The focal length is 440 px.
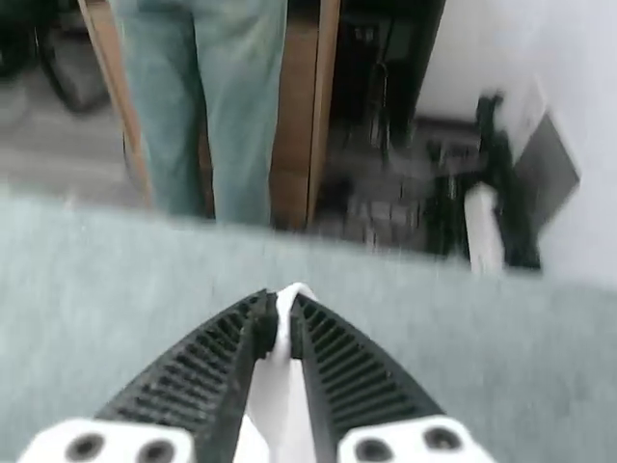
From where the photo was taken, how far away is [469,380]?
0.970ft

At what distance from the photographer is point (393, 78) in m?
1.42

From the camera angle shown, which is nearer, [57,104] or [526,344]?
[526,344]

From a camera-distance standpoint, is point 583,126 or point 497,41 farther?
point 497,41

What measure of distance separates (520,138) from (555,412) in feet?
3.40

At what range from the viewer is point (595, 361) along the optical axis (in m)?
0.31

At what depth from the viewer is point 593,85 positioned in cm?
87.4

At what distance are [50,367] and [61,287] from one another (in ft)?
0.20

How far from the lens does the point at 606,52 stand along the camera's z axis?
0.83 metres

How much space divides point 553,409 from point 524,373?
1.04 inches

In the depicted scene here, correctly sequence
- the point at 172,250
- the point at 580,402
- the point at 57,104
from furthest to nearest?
the point at 57,104 → the point at 172,250 → the point at 580,402

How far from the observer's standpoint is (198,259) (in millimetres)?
347

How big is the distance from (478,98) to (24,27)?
169.0cm

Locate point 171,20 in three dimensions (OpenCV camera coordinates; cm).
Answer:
(-21.9, -33.9, 72.4)

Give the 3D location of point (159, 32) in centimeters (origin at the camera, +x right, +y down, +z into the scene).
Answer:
(-24.1, -32.5, 73.6)

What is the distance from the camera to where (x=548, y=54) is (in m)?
1.06

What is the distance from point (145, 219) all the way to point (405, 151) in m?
1.22

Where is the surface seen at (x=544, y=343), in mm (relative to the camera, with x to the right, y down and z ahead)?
(171, 84, 313)

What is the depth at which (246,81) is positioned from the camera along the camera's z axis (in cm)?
76.3

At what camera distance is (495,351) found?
308 mm

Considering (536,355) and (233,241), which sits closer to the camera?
(536,355)

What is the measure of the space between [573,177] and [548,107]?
0.22 m

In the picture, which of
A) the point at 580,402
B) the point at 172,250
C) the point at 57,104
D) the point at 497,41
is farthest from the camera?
the point at 57,104
